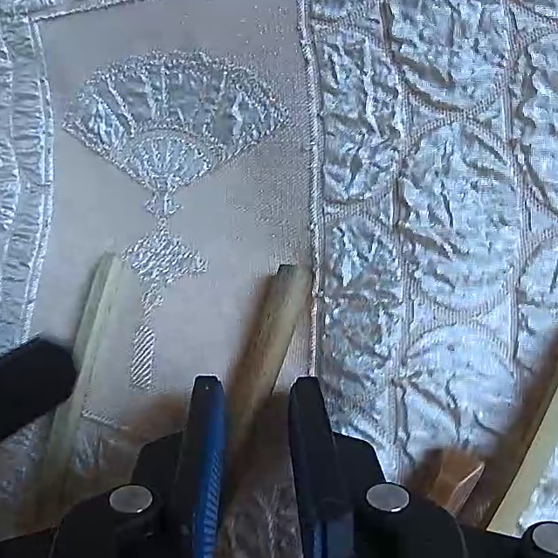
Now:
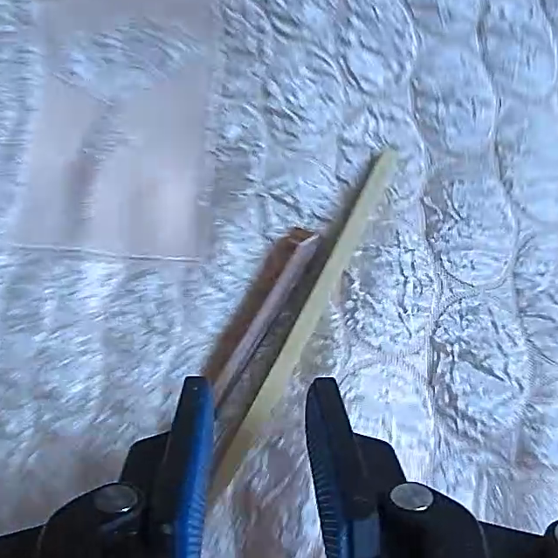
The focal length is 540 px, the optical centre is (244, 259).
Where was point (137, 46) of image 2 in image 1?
[183, 99]
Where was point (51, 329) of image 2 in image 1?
hidden
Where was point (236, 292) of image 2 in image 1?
hidden
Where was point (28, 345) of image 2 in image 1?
hidden
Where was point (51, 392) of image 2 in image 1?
out of view
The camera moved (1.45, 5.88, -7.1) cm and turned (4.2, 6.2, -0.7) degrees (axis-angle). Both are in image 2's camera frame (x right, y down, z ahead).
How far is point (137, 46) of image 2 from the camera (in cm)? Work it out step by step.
In image 1: (183, 99)
Lens distortion: too large to triangulate
Estimated depth ≈ 22.4 cm
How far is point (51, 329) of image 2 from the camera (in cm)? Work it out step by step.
In image 1: hidden, so can't triangulate
Estimated depth ≈ 19.2 cm
